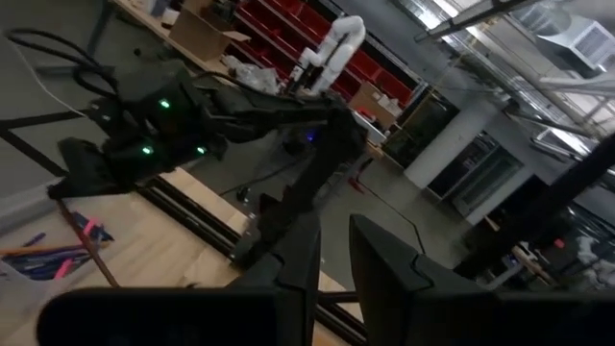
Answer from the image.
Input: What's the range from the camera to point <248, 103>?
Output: Maybe 0.42 meters.
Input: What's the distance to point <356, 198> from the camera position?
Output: About 4.44 meters.
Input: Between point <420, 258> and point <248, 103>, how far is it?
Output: Around 0.38 meters, point to point.
